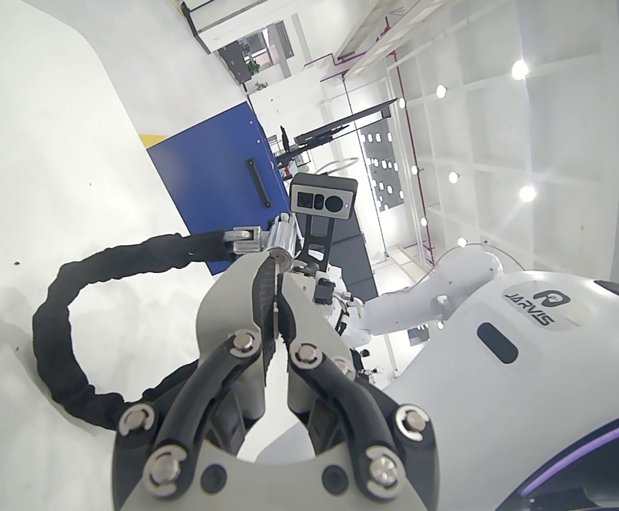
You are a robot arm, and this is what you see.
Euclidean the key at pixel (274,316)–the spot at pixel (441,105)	707 cm
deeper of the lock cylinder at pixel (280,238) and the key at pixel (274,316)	The lock cylinder
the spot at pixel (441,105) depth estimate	598 cm
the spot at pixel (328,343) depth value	9 cm
